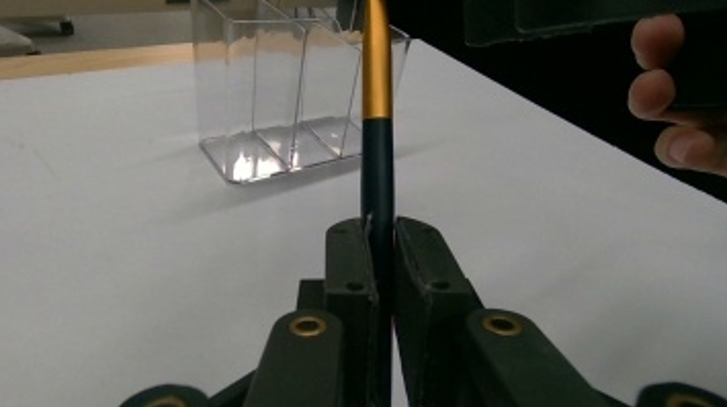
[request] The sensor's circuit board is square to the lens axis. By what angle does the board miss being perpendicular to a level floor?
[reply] 37 deg
